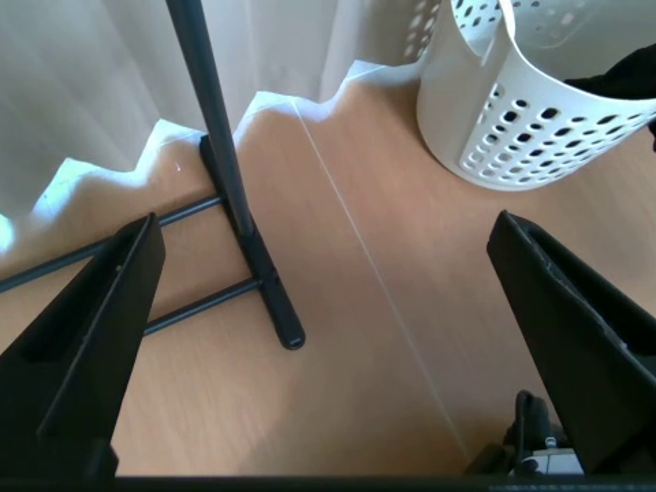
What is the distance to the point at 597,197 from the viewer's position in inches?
33.59

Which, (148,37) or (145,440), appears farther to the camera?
(145,440)

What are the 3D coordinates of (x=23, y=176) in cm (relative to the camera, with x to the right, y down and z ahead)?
(-48.2, -11.0, 67.3)

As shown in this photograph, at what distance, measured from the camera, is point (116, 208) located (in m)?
0.77

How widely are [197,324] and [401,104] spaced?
1.850 ft

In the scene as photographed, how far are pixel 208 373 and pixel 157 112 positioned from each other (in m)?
0.46

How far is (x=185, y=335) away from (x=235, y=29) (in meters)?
0.48

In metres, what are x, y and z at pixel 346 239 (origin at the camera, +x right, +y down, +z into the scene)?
(0.030, -0.011, 0.790)

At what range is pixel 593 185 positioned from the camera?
86.1cm

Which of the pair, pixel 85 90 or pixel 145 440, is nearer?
pixel 85 90

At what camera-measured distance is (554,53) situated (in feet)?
2.87

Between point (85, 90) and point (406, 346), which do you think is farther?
point (406, 346)

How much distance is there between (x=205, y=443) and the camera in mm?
671

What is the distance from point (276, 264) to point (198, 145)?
271mm

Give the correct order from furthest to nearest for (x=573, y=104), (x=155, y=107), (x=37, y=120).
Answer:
(x=155, y=107)
(x=37, y=120)
(x=573, y=104)

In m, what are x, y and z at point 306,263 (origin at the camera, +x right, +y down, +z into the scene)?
(-0.038, 0.029, 0.771)

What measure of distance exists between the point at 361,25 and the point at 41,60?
1.595 ft

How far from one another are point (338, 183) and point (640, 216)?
55.2 cm

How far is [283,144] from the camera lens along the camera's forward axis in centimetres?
83.9

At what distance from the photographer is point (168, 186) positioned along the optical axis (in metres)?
0.79

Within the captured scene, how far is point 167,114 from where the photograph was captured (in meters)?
0.77

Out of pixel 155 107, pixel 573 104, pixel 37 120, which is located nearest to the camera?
pixel 573 104

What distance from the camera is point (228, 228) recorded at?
0.77 metres
